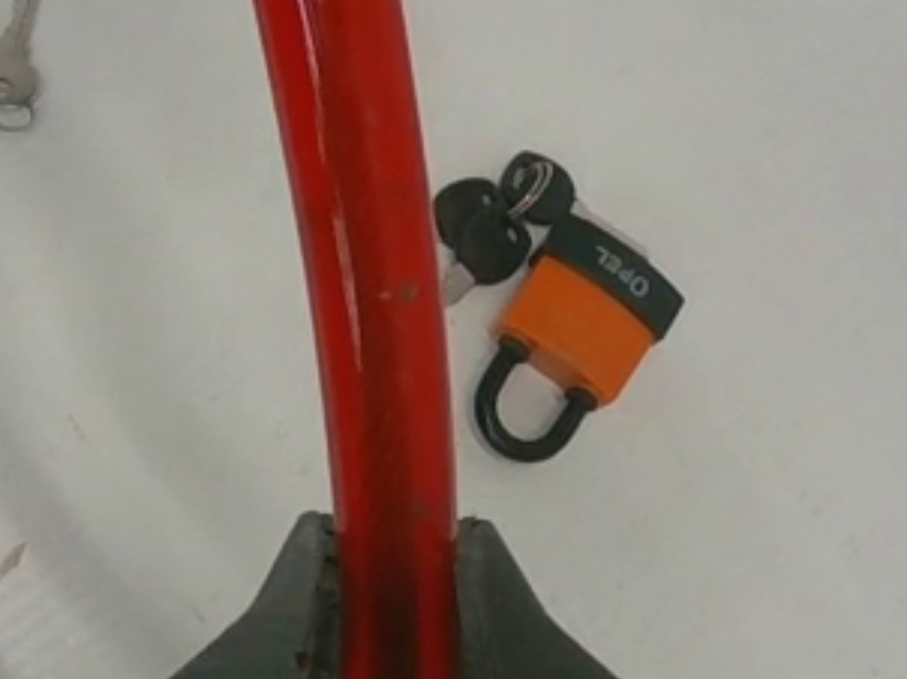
What would you say the width of the small orange padlock is? Answer: ~4.1 centimetres
Along whichever side is longest, how long is the small orange padlock? Answer: ~7.3 centimetres
Along the viewing direction, how far away is the small orange padlock? Answer: ~34.4 centimetres
How far is it from the small orange padlock near 596,307 over to the silver key near 1,82? Answer: ~18.2 centimetres
